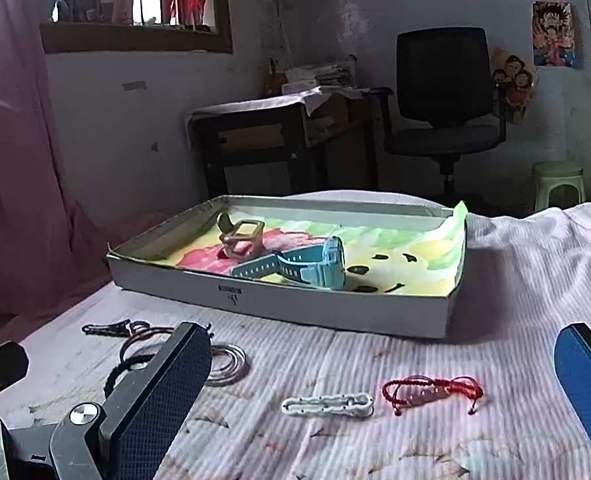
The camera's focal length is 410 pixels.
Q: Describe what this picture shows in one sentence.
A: A shallow open box holding a blue watch and a brown item sits on a pale cloth-covered surface with bracelets and other small accessories in front of it, while a desk and a black office chair stand in the background.
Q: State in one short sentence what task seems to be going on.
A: The gripper seems to be sorting small accessories into the open box.
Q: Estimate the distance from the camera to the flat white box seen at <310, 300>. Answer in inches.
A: 12.5
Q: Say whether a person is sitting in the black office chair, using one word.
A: No
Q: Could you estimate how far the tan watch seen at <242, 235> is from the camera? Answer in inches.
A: 17.8
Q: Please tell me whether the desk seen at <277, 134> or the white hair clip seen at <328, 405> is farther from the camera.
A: desk
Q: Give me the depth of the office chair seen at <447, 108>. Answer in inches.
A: 69.6
